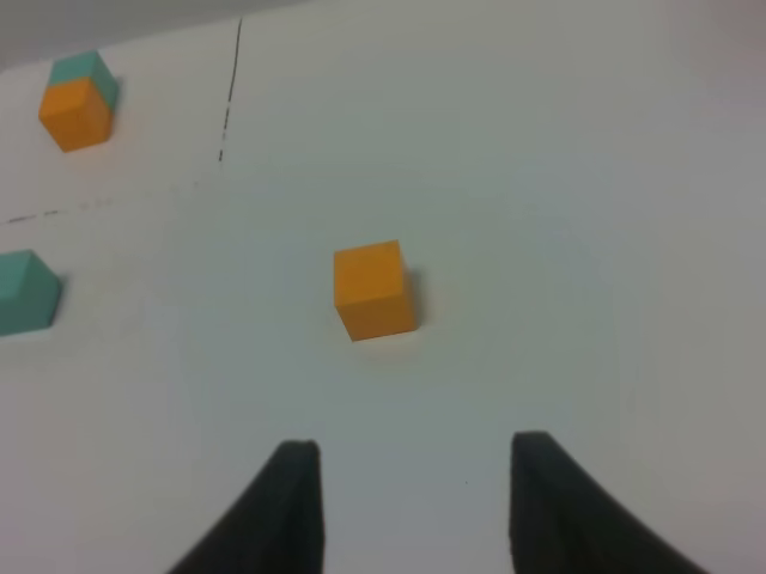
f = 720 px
**To line the teal cube at (x=30, y=287) up vertically with the orange cube at (x=374, y=289) in the picture, must the teal cube at (x=30, y=287) slide to the right?**
yes

**Is the teal cube at (x=30, y=287)'s center x pixel coordinate less than the orange cube at (x=374, y=289)'s?**
yes

